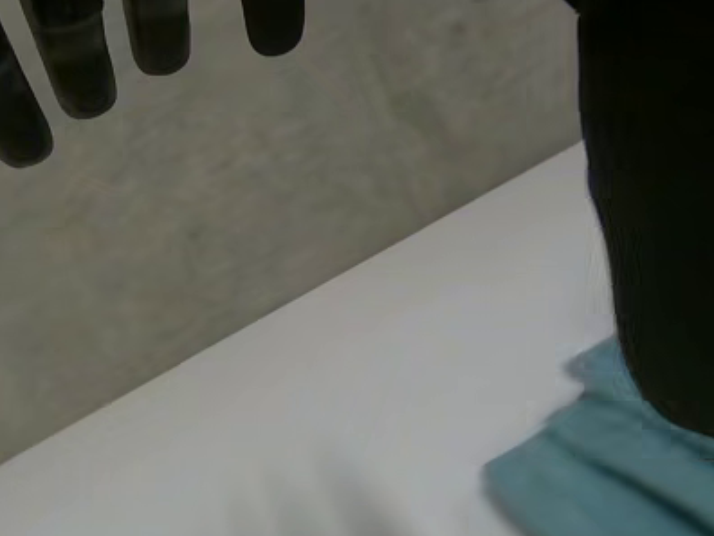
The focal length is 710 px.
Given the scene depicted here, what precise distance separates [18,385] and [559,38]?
23.92 inches

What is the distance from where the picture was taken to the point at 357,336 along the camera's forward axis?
53.5 centimetres

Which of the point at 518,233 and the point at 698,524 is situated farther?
the point at 518,233

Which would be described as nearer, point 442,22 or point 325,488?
point 325,488

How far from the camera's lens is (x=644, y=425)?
1.015 feet

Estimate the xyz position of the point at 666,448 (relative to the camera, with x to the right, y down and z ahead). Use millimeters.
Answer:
(124, 73, 291)

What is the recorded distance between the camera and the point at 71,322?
623 millimetres

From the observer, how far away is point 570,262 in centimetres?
49.1

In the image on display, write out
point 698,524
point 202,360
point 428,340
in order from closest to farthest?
1. point 698,524
2. point 428,340
3. point 202,360

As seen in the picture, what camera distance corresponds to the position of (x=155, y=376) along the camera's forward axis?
0.65 metres

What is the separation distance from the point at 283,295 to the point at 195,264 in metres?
0.09

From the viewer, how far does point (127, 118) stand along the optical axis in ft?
1.99

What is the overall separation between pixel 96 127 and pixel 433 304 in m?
0.33

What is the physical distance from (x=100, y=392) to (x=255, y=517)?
0.33 m

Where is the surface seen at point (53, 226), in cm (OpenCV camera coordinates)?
(-26.7, -3.7, 60.5)

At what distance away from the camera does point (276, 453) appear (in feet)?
1.39

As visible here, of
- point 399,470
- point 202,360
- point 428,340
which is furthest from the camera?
point 202,360

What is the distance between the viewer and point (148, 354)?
648 millimetres

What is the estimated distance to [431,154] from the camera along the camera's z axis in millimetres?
697

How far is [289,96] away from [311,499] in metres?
0.40

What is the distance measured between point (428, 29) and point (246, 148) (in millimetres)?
201

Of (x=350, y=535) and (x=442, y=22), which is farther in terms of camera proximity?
(x=442, y=22)

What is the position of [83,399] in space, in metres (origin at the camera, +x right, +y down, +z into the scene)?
(-0.256, 0.123, 0.637)
